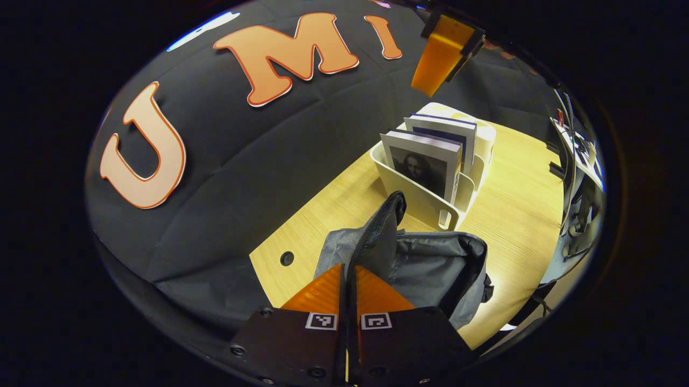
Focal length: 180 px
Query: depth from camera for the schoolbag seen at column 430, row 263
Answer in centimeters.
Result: about 32.2 cm
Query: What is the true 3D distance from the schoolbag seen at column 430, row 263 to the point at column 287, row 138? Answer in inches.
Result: about 20.2 in
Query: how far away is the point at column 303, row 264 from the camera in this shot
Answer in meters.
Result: about 0.475 m
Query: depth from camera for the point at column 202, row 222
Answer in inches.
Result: about 15.0 in
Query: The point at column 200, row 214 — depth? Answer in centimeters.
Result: about 36.6 cm
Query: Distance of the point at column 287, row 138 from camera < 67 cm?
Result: yes
